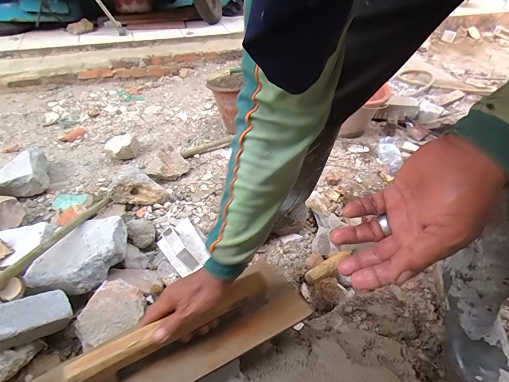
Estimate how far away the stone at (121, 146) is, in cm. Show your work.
Edge pixels: (104, 146), (139, 146)
True size ≈ 13.0 cm
Size in pixels = 139 - 104 = 35 px
Focal length ≈ 300 px
Distance = focal length · true size / size in pixels = 300 · 13.0 / 35 = 111.4 cm
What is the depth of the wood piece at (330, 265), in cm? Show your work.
Edge pixels: (305, 281), (350, 253)
True size ≈ 12.0 cm
Size in pixels = √((350 - 305)² + (281 - 253)²) = 53 px
Distance = focal length · true size / size in pixels = 300 · 12.0 / 53 = 67.9 cm
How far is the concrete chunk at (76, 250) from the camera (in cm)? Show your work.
Edge pixels: (26, 293), (122, 219)
True size ≈ 29.7 cm
Size in pixels = √((122 - 26)² + (293 - 219)²) = 121 px
Distance = focal length · true size / size in pixels = 300 · 29.7 / 121 = 73.6 cm
